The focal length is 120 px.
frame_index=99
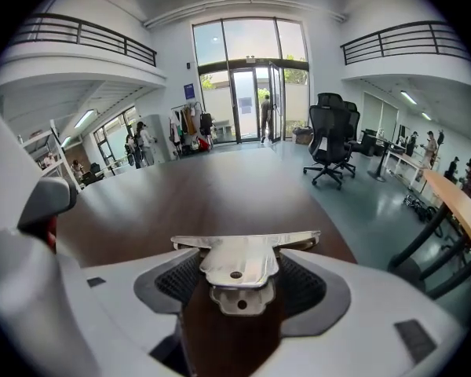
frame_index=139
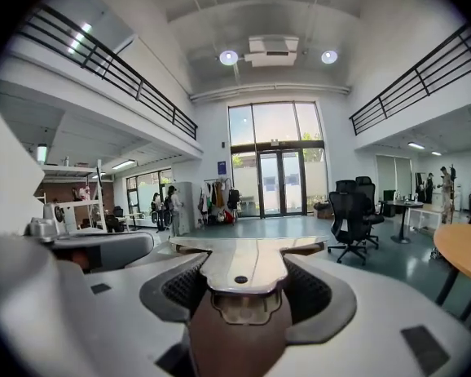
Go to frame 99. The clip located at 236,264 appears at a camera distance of 75 millimetres.
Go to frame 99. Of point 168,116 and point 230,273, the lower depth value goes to point 230,273.
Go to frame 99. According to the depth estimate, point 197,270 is 81 millimetres from the camera.
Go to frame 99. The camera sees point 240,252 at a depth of 86 millimetres.
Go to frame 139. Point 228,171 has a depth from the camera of 3246 millimetres.
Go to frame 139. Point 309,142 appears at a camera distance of 3004 millimetres.
